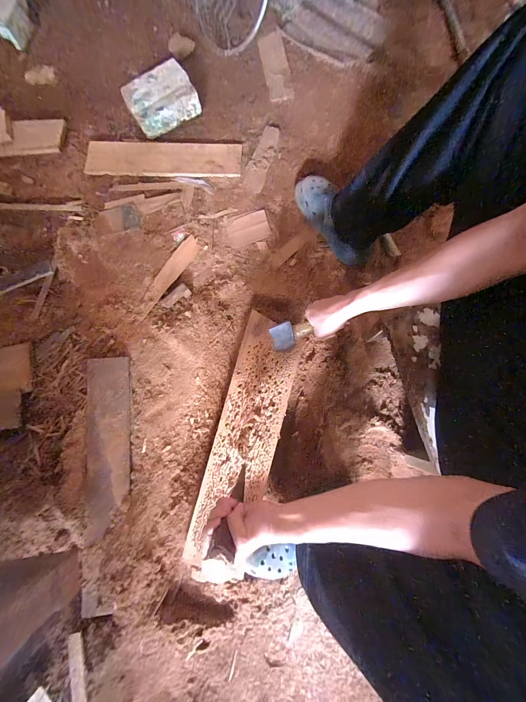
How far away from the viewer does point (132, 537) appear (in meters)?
0.52

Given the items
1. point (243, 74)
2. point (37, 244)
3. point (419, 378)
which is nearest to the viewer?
point (419, 378)

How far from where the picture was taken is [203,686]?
1.692ft

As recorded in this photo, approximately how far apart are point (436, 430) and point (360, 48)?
43.49 inches

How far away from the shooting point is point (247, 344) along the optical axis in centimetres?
57.3

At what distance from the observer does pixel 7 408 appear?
1.923 feet

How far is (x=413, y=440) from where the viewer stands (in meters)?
0.59

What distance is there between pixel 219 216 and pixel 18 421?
0.66 m

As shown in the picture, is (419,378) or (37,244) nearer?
(419,378)

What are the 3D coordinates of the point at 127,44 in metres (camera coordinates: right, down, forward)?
(-0.396, -0.897, 0.798)

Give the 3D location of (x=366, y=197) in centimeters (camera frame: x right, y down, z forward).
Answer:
(23.1, -34.2, 60.7)

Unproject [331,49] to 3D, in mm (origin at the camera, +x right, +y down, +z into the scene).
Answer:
(203, -895, 808)

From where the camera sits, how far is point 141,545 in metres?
0.51

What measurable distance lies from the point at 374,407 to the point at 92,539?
0.63 metres

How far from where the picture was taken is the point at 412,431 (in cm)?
59.9

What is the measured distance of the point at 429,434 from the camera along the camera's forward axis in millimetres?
471

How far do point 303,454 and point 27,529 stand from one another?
0.57 meters

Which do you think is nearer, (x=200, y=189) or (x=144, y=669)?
(x=144, y=669)

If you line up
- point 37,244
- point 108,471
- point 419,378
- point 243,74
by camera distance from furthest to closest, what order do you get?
point 243,74
point 37,244
point 108,471
point 419,378

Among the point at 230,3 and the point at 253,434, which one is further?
the point at 230,3

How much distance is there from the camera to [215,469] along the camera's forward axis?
0.54 metres

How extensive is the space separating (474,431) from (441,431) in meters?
0.04

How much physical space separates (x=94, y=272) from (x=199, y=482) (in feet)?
1.85
